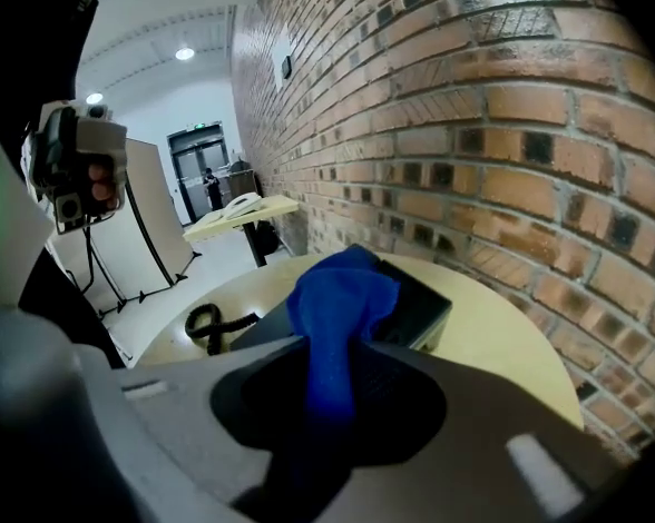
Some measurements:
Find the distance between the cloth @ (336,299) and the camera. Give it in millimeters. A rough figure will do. ~112 mm
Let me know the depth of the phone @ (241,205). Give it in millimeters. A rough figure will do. ~802 mm
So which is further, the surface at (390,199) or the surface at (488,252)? The surface at (390,199)
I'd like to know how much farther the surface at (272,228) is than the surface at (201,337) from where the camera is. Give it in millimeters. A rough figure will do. ~1864 mm
